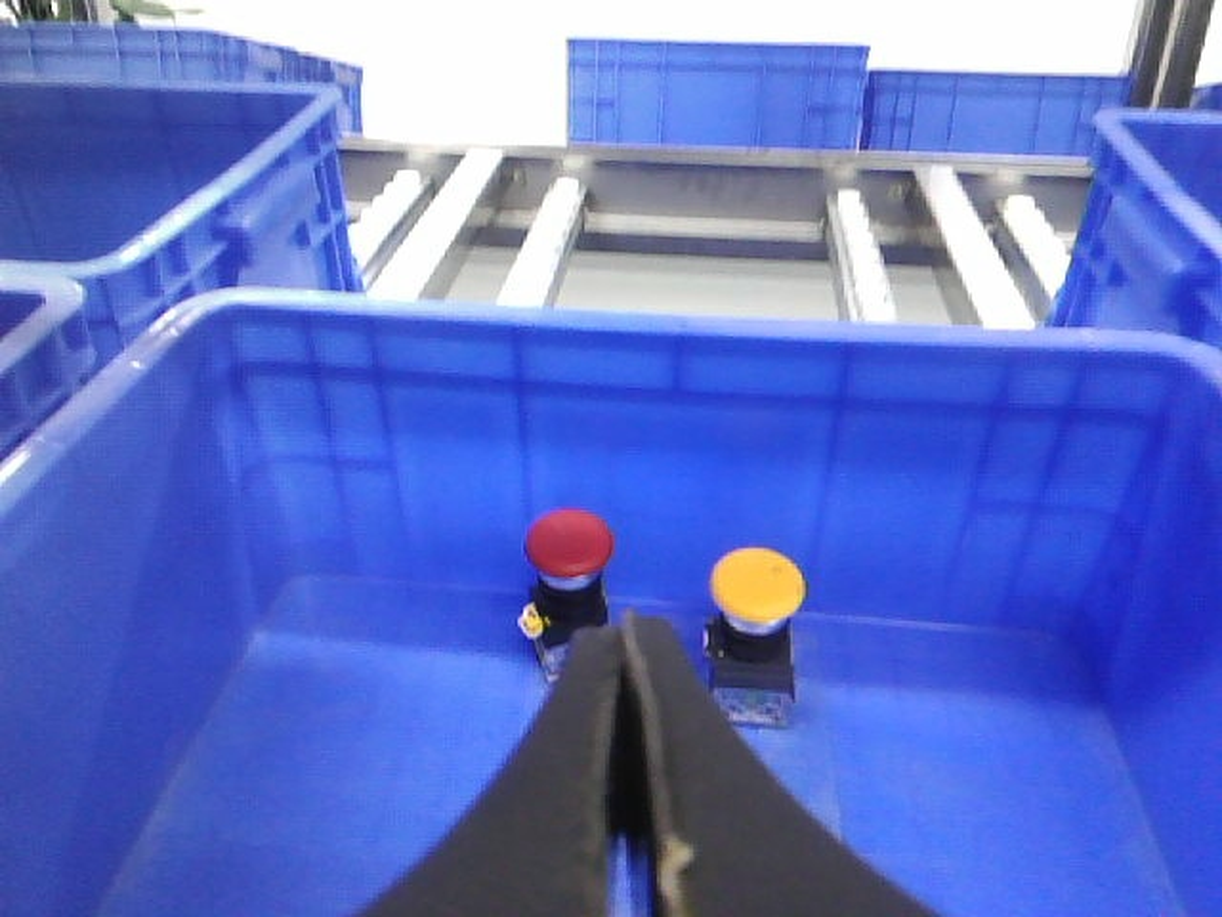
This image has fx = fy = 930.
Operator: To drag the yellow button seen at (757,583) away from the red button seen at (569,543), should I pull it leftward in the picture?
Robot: no
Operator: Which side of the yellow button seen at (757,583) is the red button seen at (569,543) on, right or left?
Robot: left
